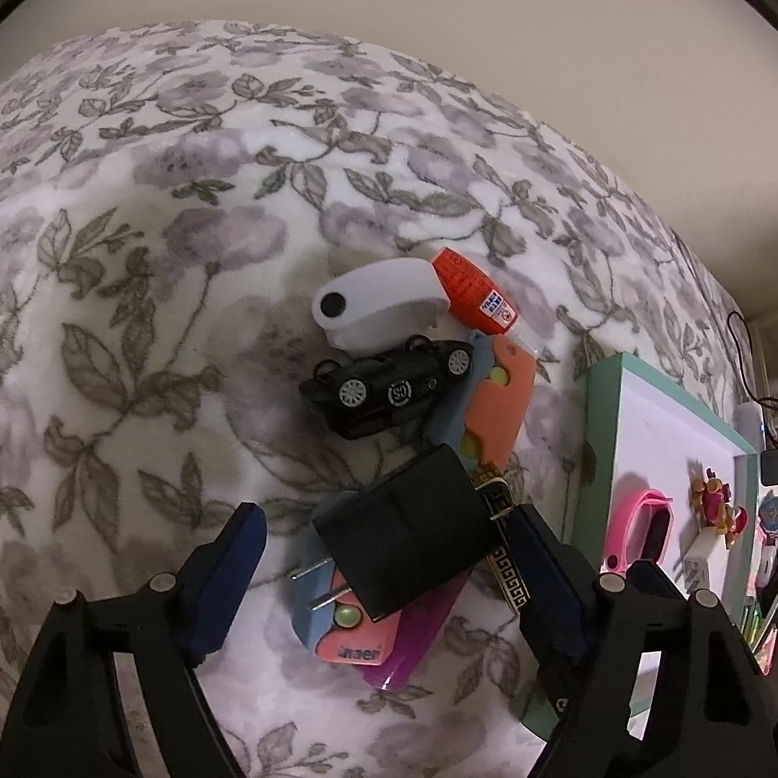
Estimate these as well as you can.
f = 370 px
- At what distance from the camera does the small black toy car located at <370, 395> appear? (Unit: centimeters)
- 13.2 cm
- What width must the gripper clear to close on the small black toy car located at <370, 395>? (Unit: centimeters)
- 2.9 cm
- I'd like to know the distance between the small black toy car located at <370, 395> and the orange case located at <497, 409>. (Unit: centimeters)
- 6.2 cm
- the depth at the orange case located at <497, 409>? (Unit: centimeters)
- 15.9 cm
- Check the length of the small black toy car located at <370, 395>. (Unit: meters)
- 0.064 m
